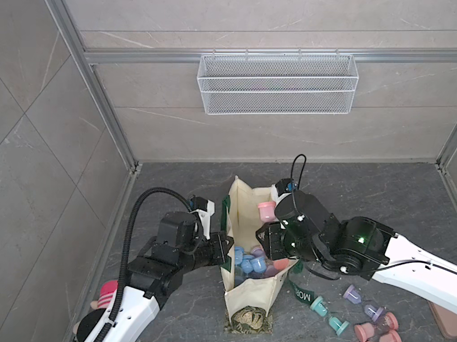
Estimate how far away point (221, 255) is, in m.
0.67
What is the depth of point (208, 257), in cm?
66.6
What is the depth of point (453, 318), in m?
0.84
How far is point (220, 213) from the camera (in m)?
0.85
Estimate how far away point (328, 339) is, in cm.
83.3
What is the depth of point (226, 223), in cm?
82.3
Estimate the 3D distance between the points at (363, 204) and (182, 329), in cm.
68.2
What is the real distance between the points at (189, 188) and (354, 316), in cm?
67.3
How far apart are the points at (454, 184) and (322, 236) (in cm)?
97.5
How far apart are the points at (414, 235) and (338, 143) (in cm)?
42.4
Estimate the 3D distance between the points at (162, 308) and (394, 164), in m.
1.00
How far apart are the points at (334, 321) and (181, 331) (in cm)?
39.7
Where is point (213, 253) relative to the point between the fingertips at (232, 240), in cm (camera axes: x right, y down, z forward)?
-2.8, 1.2, -9.9
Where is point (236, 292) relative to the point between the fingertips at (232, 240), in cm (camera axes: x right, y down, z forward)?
1.9, 9.3, -9.7
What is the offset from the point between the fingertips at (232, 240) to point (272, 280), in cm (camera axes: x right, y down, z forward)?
9.5, 7.5, -7.3
